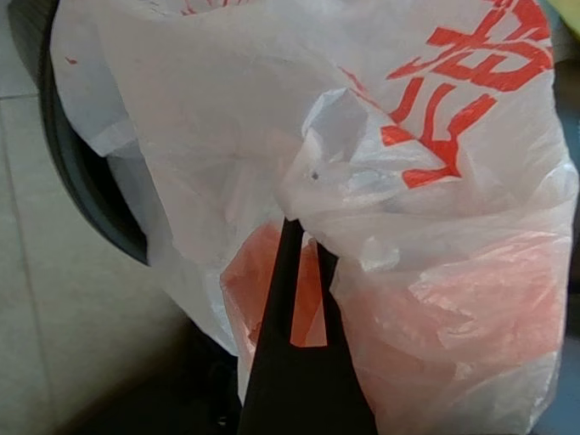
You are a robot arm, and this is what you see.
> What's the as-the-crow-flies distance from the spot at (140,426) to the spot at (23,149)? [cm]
30.4 centimeters
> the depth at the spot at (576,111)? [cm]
85.7 centimeters
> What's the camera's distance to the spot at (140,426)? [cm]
57.3 centimeters
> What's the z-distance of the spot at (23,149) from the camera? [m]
0.530 meters
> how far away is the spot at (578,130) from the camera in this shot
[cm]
86.7 centimeters
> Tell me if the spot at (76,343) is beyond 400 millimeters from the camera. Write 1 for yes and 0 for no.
1
